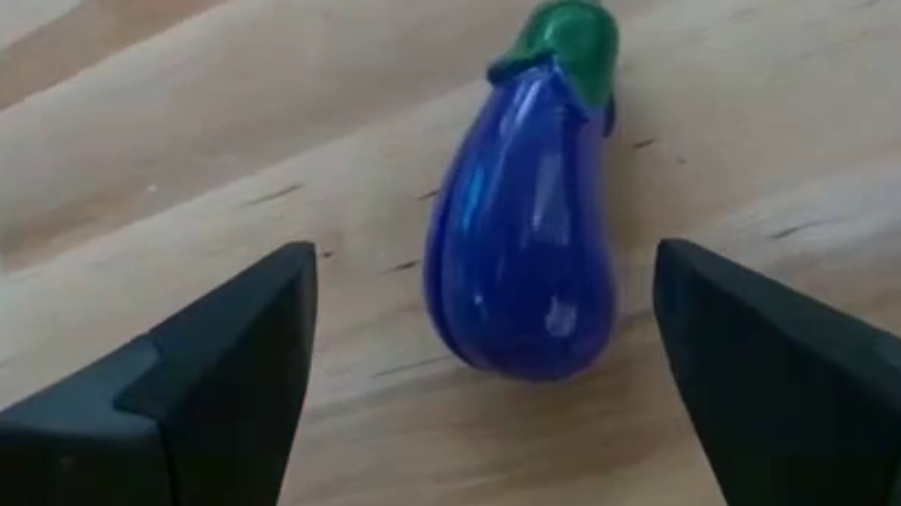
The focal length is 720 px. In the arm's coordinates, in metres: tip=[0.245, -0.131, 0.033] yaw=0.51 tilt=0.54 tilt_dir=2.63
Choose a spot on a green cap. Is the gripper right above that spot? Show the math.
Green cap: pixel (570, 40)
Going straight down, the gripper lands at: (517, 263)
Gap right in the picture: about 0.010 m
Gap up in the picture: about 0.041 m
Picture right, in the arm's axes = (cos(yaw), sin(yaw)) = (cos(0.51), sin(0.51)) = (0.873, 0.488)
Picture up, in the arm's axes = (-sin(yaw), cos(yaw)) = (-0.488, 0.873)
Move = gap right * picture right + gap up * picture up = 0.010 * (0.873, 0.488) + 0.041 * (-0.488, 0.873) = (-0.011, 0.041) m
Target = tip + move = (0.245, -0.131) + (-0.011, 0.041) = (0.234, -0.090) m
Length of the move = sqrt((-0.011)^2 + 0.041^2) = 0.042 m
Lined up (within 0.02 m)? 0.042 >= 0.02, so no
